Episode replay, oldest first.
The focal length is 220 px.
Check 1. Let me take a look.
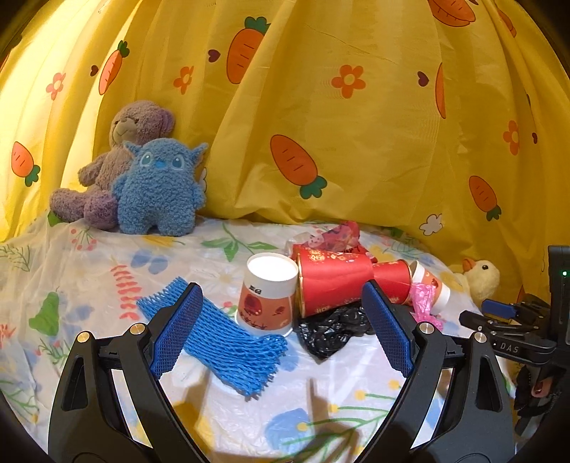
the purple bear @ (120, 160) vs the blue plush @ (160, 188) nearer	the blue plush
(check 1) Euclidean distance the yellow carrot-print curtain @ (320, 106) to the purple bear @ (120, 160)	49 cm
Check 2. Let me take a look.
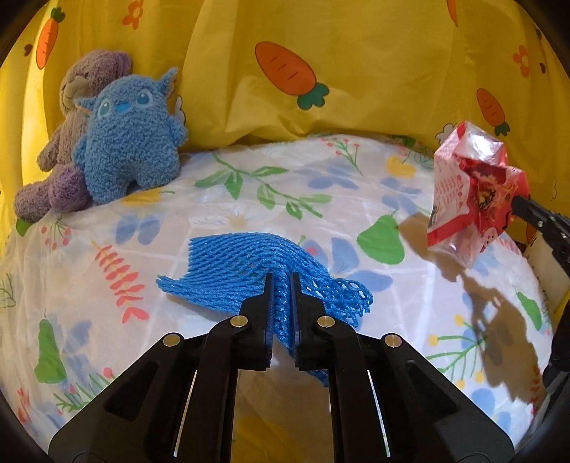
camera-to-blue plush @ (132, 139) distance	23 cm
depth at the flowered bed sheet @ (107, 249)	19 cm
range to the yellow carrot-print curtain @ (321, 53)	29 cm
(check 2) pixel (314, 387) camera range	12 cm
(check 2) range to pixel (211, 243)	15 cm
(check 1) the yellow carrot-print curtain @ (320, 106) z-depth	41 cm
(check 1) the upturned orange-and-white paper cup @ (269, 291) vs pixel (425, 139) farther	pixel (425, 139)
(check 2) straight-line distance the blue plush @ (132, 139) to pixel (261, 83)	23 cm
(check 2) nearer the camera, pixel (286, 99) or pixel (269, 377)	pixel (269, 377)
